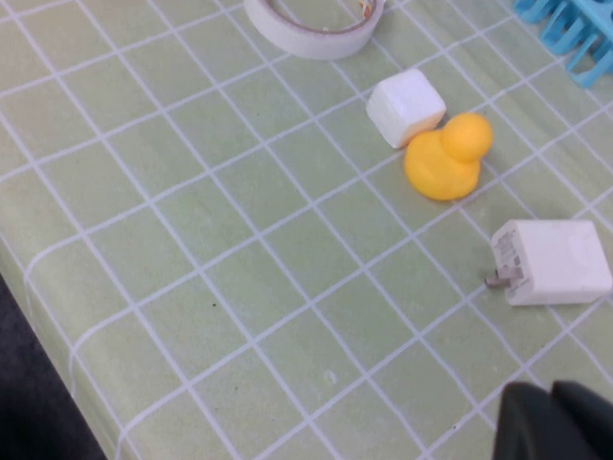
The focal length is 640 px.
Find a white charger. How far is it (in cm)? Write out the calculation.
Position in the image: (552, 262)
Endpoints: (550, 220), (550, 304)
Span in the image = 304 − 220 = 84 px
Actual span ≈ 5.0 cm
Depth = focal length × actual span ÷ span in the image = 640 × 5.0 ÷ 84 = 38.1 cm
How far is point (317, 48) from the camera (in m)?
0.434
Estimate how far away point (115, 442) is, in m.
0.322
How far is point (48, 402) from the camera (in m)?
1.041
